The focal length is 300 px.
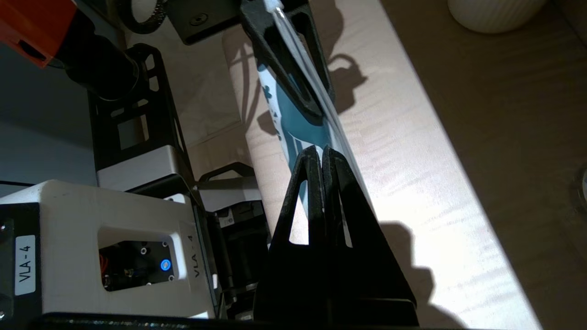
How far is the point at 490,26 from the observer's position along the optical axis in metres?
0.293

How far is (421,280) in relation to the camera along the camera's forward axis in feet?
0.875

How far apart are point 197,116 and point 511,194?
1304 mm

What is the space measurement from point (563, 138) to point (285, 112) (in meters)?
0.266

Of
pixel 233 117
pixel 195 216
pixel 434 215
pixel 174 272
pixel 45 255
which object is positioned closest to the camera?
pixel 45 255

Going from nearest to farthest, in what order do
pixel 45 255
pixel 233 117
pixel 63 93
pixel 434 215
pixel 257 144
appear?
pixel 45 255, pixel 434 215, pixel 257 144, pixel 63 93, pixel 233 117

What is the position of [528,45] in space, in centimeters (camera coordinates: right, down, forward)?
(23.5, -12.1, 29.5)

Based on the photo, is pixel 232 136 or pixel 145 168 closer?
pixel 145 168

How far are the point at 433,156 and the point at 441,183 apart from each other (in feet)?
0.089

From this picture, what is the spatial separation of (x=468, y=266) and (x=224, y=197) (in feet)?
2.483

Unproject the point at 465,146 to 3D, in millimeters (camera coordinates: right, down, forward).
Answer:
(165, -18, 286)

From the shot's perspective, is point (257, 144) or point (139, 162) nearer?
point (257, 144)

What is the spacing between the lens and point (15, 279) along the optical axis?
204 mm

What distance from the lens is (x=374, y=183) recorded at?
298 millimetres

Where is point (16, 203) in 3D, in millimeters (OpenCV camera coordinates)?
(-217, 29, 228)

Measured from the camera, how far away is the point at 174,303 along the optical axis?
0.344 metres

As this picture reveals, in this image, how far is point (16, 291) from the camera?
20.3 cm

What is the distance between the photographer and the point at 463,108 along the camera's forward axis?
295mm

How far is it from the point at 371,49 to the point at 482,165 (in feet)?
0.558

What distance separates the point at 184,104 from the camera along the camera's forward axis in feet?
4.618

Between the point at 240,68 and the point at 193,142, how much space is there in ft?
3.390

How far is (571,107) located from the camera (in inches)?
10.71
